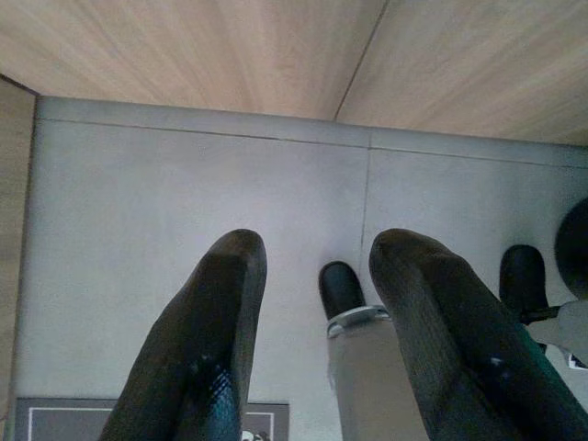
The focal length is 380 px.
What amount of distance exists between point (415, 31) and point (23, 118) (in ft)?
2.015

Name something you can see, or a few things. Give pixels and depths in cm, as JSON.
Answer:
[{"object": "grey tiled floor", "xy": [185, 203], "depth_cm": 66.6}]

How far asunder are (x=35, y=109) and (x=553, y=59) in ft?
2.489

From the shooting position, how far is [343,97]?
0.514 m

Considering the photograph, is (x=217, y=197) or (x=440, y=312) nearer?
(x=440, y=312)

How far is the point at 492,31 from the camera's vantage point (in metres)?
0.313

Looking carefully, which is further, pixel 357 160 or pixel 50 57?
pixel 357 160

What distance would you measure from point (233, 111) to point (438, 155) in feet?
1.223

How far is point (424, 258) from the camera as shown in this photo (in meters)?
0.076

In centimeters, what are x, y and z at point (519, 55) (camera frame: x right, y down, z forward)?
(21.0, -15.6, 35.0)

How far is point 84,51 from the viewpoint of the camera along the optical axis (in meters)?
0.427

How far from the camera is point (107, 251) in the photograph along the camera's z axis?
0.665 meters

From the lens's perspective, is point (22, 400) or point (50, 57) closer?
point (50, 57)

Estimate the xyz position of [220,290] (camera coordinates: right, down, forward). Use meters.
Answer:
(-0.013, 0.012, 0.066)

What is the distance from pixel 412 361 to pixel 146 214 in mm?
657

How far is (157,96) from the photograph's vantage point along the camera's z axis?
58.2cm

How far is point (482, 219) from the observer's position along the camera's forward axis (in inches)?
26.28

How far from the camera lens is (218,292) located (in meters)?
0.066
